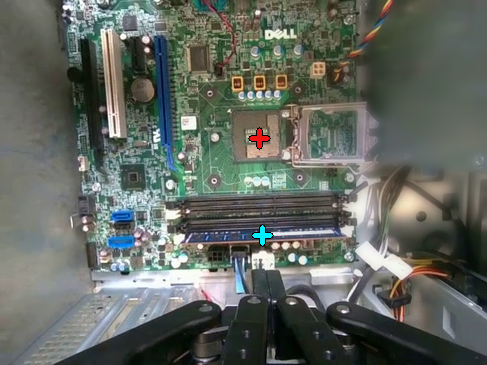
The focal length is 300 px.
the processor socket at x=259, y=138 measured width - 4.1 cm
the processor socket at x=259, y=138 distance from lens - 26.2 cm
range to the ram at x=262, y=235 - 25.3 cm
